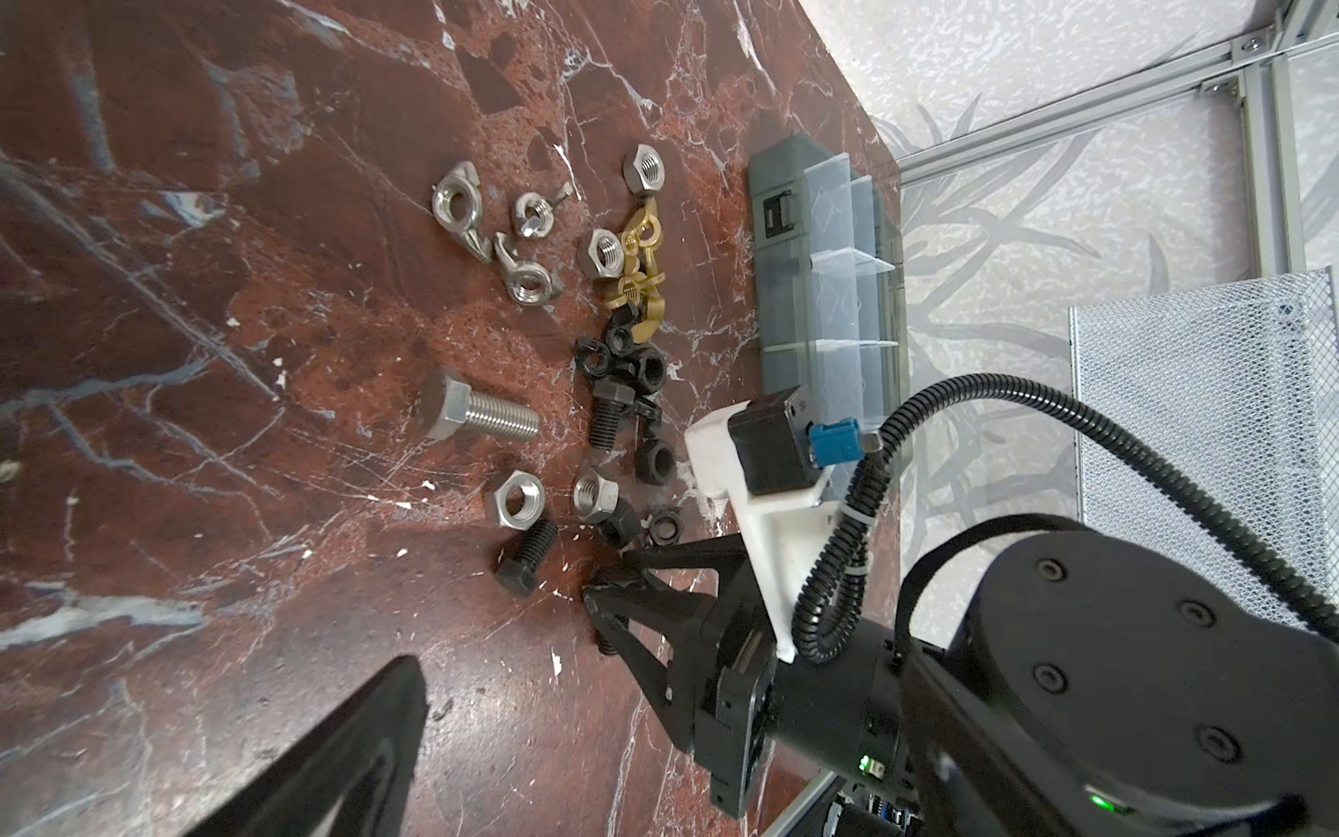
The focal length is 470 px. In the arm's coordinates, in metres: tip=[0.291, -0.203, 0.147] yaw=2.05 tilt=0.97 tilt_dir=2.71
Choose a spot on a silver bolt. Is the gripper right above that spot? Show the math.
Silver bolt: at (453, 408)
Spot straight below the gripper: (393, 574)
Gap right in the picture ≈ 0.010 m
Gap up in the picture ≈ 0.060 m
Picture right, in the arm's axes = (cos(yaw), sin(yaw)) = (cos(2.05), sin(2.05)) = (-0.461, 0.887)
Picture up, in the arm's axes = (-sin(yaw), cos(yaw)) = (-0.887, -0.461)
Move = gap right × picture right + gap up × picture up = 0.010 × (-0.461, 0.887) + 0.060 × (-0.887, -0.461) = (-0.058, -0.019) m
New position = tip + move = (0.291, -0.203) + (-0.058, -0.019) = (0.233, -0.222) m
Length of the move = √((-0.058)² + (-0.019)²) = 0.061 m
Lined up (within 0.02 m)? 0.061 ≥ 0.02, so no
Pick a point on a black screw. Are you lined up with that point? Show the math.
Black screw: at (1048, 675)
Spot straight below the gripper: (393, 574)
Gap right in the picture ≈ 0.071 m
Gap up in the picture ≈ -0.005 m
Picture right, in the arm's axes = (cos(yaw), sin(yaw)) = (cos(2.05), sin(2.05)) = (-0.461, 0.887)
Picture up, in the arm's axes = (-sin(yaw), cos(yaw)) = (-0.887, -0.461)
Move = gap right × picture right + gap up × picture up = 0.071 × (-0.461, 0.887) + (-0.005) × (-0.887, -0.461) = (-0.028, 0.065) m
New position = tip + move = (0.291, -0.203) + (-0.028, 0.065) = (0.263, -0.138) m
Length of the move = √((-0.028)² + 0.065²) = 0.071 m
Lined up (within 0.02 m)? 0.071 ≥ 0.02, so no
